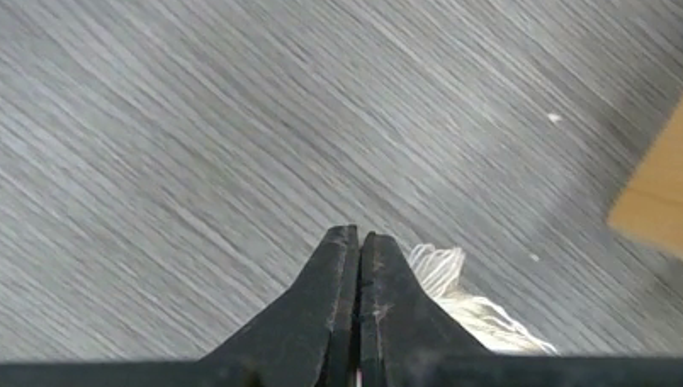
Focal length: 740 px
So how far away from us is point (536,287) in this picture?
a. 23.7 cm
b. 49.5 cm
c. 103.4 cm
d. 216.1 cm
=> a.
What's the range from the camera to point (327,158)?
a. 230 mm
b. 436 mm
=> a.
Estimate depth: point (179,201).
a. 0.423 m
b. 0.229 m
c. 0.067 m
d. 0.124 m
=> b.
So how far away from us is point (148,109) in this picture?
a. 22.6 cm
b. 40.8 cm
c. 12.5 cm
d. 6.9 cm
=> a.
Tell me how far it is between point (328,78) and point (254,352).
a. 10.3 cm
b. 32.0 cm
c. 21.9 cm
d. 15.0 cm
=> d.
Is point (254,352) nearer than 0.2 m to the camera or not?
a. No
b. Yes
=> b.
